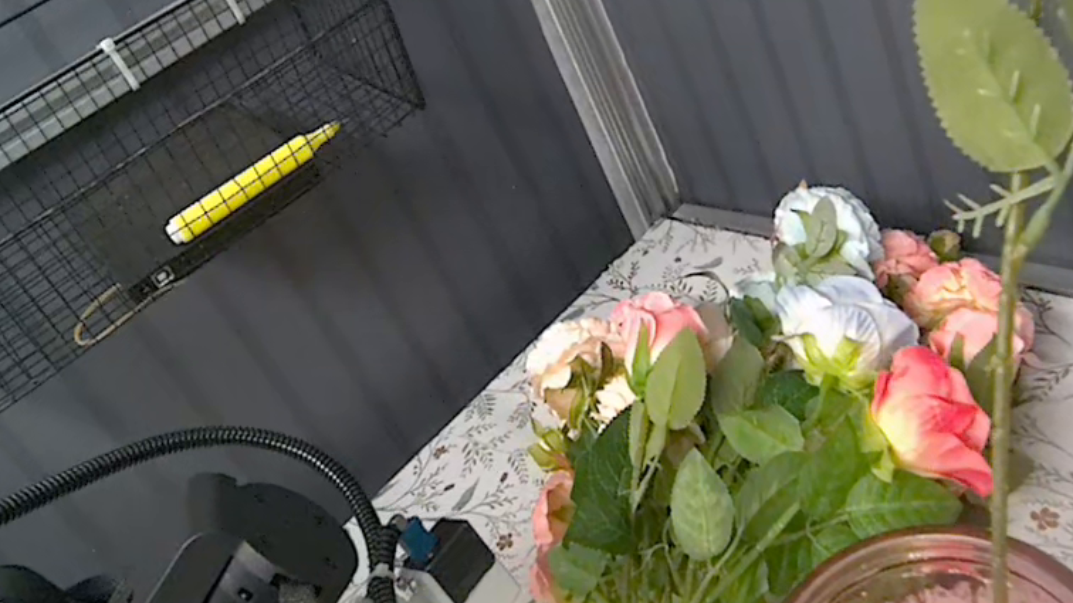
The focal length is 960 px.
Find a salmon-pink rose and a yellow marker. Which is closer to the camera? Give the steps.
Salmon-pink rose: pixel (931, 417), depth ≈ 50.1 cm
Yellow marker: pixel (193, 223), depth ≈ 58.0 cm
Depths: 50.1 < 58.0
Closer to the camera: salmon-pink rose
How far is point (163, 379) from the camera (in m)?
0.74
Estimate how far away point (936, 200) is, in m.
0.74
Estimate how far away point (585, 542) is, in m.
0.52
